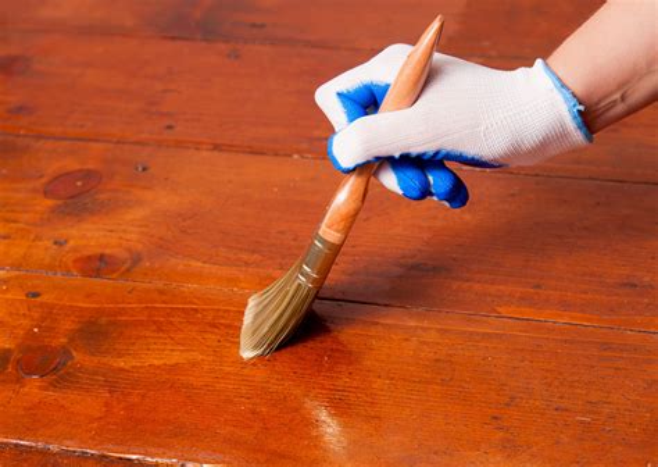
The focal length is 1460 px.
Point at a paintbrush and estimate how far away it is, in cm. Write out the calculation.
Pixel: (332, 231)
Endpoints: (254, 356), (440, 17)
Apparent size = √((440 - 254)² + (356 - 17)²) = 387 px
True size ≈ 29.0 cm
Distance = focal length · true size / apparent size = 1460 · 29.0 / 387 = 109.4 cm
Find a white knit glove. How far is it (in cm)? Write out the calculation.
Pixel: (449, 123)
Endpoints: (335, 125), (582, 120)
Apparent size = √((582 - 335)² + (125 - 120)²) = 247 px
True size ≈ 17.9 cm
Distance = focal length · true size / apparent size = 1460 · 17.9 / 247 = 105.8 cm
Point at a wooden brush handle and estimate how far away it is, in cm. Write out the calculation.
Pixel: (390, 103)
Endpoints: (326, 239), (440, 17)
Apparent size = √((440 - 326)² + (239 - 17)²) = 250 px
True size ≈ 18.1 cm
Distance = focal length · true size / apparent size = 1460 · 18.1 / 250 = 105.7 cm
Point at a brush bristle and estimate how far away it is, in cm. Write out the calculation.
Pixel: (275, 314)
Endpoints: (242, 356), (300, 260)
Apparent size = √((300 - 242)² + (356 - 260)²) = 112 px
True size ≈ 8.5 cm
Distance = focal length · true size / apparent size = 1460 · 8.5 / 112 = 110.8 cm
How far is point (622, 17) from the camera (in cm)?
103.3
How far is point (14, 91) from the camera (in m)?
1.435
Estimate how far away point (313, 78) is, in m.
1.411
